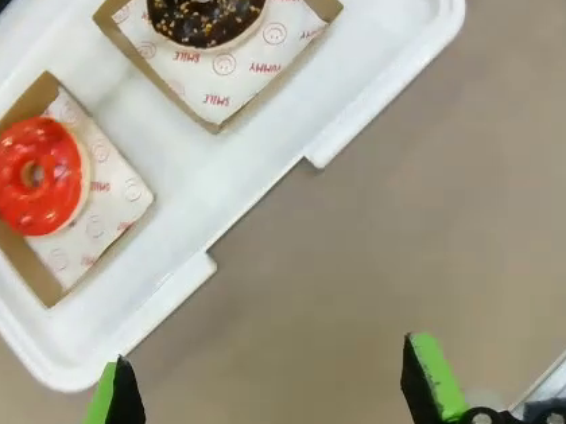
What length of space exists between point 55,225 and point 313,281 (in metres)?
0.201

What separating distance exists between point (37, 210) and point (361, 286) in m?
0.252

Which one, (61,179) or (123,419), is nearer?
(123,419)

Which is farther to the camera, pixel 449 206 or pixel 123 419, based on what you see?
pixel 449 206

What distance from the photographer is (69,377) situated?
1.154 feet

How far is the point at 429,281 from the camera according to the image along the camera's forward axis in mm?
353

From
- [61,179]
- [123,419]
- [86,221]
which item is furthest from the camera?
[86,221]

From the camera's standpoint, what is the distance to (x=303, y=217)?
359 mm

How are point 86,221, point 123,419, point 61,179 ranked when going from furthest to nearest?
point 86,221
point 61,179
point 123,419

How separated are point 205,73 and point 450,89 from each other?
18.6 cm

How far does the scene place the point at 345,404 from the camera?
0.359 metres

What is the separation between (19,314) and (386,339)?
0.987 feet

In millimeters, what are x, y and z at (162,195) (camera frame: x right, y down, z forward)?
(-91, -12, 360)

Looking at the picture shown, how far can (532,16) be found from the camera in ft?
1.118

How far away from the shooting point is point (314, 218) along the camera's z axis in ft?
1.175

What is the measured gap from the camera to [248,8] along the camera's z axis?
324 mm

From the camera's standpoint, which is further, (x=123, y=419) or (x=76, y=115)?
(x=76, y=115)

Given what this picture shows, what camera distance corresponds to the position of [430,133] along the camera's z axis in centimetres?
35.0

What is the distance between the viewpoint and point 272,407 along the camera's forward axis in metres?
0.363

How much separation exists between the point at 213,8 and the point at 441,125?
0.186m

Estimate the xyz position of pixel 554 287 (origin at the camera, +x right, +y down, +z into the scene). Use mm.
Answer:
(217, 58, 344)

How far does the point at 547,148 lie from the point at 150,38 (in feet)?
1.062

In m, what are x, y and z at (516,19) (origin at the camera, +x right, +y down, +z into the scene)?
(0.192, -0.153, 0.342)
